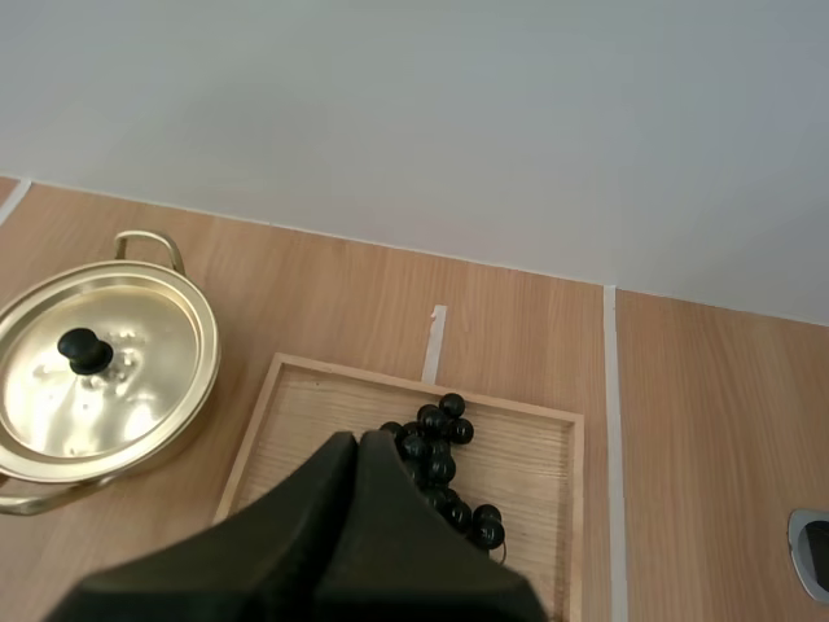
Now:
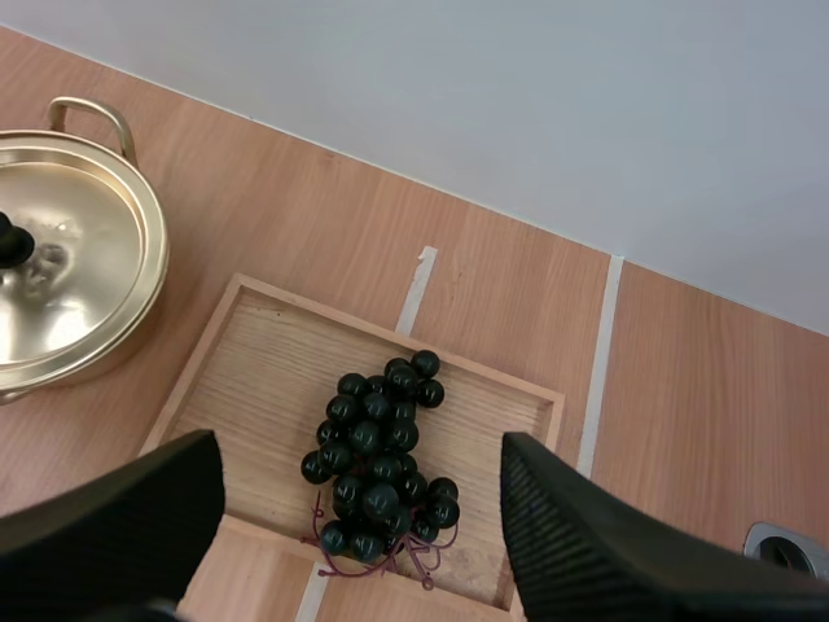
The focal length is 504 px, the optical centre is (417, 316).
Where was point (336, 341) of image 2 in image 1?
[370, 399]
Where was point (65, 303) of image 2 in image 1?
[141, 397]
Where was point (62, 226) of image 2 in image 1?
[132, 334]
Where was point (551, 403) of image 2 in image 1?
[572, 424]
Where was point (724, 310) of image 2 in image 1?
[719, 316]
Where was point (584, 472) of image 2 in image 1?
[616, 483]
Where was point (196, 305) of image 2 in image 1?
[245, 387]
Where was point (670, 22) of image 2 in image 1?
[596, 91]
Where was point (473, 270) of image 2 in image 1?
[481, 318]
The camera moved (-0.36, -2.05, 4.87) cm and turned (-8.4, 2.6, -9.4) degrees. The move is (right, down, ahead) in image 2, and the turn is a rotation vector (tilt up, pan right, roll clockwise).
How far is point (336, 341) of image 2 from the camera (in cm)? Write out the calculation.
Same point in image 1: (370, 399)
Lens distortion: small
With the camera's turn undone = (370, 399) rotated by (8.4, -2.6, 9.4) degrees = (341, 314)
Disparity in y = 314 - 341 = -27 px
Pixels from centre = 314 - 316 = -2 px
Depth = (focal length * move down - pixels from centre * move ahead) / disparity = (504 * (-2.05) - (-2) * 4.87) / (-27) = (-1033.2 - (-9.74)) / (-27) = -1023.46 / (-27) = 37.9 cm
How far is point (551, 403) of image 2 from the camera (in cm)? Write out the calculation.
Same point in image 1: (572, 424)
Lens distortion: small
With the camera's turn undone = (572, 424) rotated by (8.4, -2.6, 9.4) degrees = (531, 369)
Disparity in y = 369 - 403 = -34 px
Pixels from centre = 369 - 316 = 53 px
Depth = (focal length * move down - pixels from centre * move ahead) / disparity = (504 * (-2.05) - 53 * 4.87) / (-34) = (-1033.2 - 258.11) / (-34) = -1291.31 / (-34) = 38.0 cm
